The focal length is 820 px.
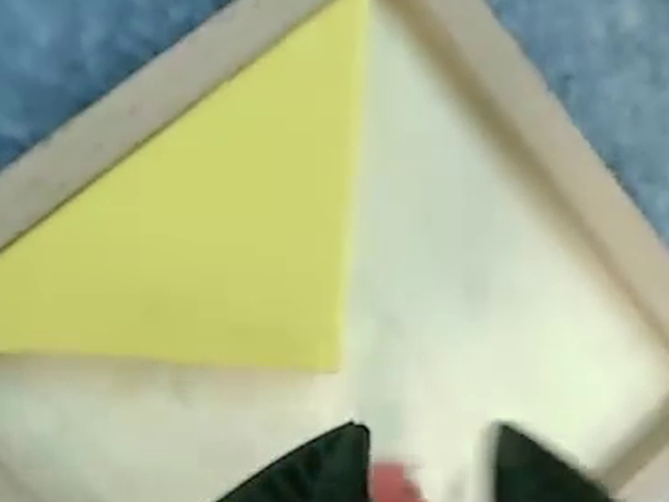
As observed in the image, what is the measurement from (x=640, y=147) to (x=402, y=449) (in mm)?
76

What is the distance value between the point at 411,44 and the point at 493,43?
0.015m

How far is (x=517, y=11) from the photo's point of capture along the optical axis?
6.19 inches

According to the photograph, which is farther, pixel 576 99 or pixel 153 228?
pixel 576 99

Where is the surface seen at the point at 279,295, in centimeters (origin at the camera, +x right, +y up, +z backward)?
(-0.9, -0.8, -13.9)

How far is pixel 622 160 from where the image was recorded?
0.526 feet

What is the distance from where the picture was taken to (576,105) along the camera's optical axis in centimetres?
15.9

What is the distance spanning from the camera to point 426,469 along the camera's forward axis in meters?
0.150

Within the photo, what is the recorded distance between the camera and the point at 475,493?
0.151 meters

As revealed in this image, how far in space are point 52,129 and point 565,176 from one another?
89 millimetres

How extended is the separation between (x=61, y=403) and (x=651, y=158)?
118 mm

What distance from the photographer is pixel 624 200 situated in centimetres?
15.5

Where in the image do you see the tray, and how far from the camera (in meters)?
[559, 165], 0.151 meters

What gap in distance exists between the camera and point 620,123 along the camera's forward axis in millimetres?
160

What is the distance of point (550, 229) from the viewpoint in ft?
0.508

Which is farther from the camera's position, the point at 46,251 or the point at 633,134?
the point at 633,134

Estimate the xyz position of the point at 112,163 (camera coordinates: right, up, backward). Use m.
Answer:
(-0.035, 0.014, -0.137)
